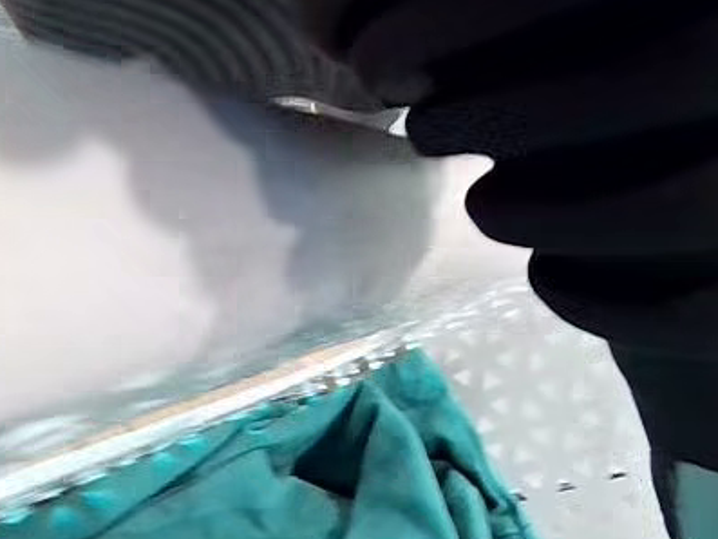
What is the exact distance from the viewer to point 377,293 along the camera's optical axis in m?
0.10

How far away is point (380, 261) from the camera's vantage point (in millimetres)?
93

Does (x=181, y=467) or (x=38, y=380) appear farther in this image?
(x=181, y=467)

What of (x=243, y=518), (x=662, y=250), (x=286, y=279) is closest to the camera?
(x=662, y=250)

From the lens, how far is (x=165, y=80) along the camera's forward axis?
6.4 centimetres

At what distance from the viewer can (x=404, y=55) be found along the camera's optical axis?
0.06 meters

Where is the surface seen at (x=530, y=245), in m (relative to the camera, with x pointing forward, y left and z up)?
(0.068, -0.021, 0.003)

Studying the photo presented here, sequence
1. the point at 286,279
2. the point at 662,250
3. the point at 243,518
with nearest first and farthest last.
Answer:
the point at 662,250 → the point at 286,279 → the point at 243,518

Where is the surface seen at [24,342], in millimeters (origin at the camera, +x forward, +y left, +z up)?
(60, 37, -8)

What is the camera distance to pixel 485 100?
5.6 centimetres

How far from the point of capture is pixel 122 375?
2.77 inches

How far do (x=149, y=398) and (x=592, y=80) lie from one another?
7.1 cm

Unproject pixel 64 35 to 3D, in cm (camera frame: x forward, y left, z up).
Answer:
(8.4, 4.3, 3.4)

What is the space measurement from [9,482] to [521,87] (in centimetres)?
10.8

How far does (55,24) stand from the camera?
8.3cm

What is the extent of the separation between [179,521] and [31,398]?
109 mm

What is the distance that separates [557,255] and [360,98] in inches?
1.73

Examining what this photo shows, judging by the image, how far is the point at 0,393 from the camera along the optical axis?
6.1 cm

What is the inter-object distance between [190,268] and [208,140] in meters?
0.02

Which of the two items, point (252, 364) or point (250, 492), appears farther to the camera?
point (250, 492)

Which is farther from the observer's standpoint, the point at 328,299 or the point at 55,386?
the point at 328,299

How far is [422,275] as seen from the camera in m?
0.10
